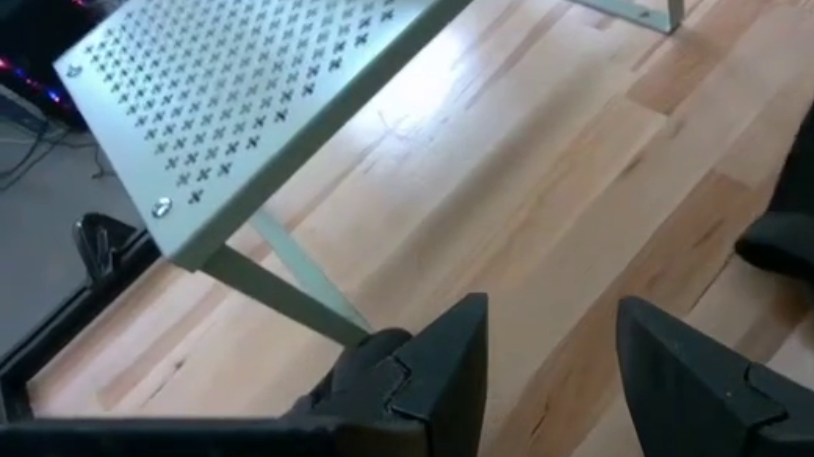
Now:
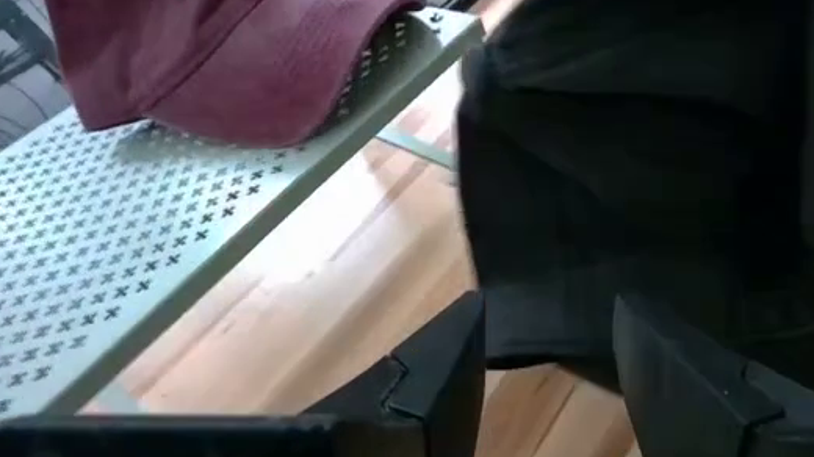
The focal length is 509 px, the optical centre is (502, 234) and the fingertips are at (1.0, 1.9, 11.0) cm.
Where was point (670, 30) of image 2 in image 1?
out of view
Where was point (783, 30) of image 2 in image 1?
out of view
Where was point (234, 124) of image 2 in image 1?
out of view
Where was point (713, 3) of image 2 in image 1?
out of view
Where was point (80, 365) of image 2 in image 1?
[221, 197]
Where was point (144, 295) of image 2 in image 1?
[281, 126]
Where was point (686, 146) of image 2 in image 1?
out of view
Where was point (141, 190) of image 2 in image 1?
[276, 11]
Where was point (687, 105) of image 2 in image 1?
out of view
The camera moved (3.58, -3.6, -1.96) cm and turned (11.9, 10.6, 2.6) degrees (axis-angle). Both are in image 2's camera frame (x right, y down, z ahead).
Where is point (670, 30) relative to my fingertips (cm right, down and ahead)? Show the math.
In image 1: out of view, so can't triangulate
Depth by eye: about 13.4 cm
Right of the camera = (x - centre x) * depth / focal length = (670 - 502) * 13.4 / 509 = 4.4 cm
Down from the camera = (y - centre y) * depth / focal length = (30 - 234) * 13.4 / 509 = -5.4 cm
From the fingertips = (right, down, depth) - fingertips = (4.4, -5.4, 13.4) - (1.0, 1.9, 11.0) = (3.4, -7.3, 2.4) cm
Would the fingertips close on that exact spot? no
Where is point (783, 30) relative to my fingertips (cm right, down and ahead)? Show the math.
In image 1: out of view, so can't triangulate
Depth by eye: about 12.6 cm
Right of the camera = (x - centre x) * depth / focal length = (783 - 502) * 12.6 / 509 = 7.0 cm
Down from the camera = (y - centre y) * depth / focal length = (30 - 234) * 12.6 / 509 = -5.0 cm
From the fingertips = (right, down, depth) - fingertips = (7.0, -5.0, 12.6) - (1.0, 1.9, 11.0) = (6.0, -6.9, 1.6) cm
Would the fingertips close on that exact spot? no
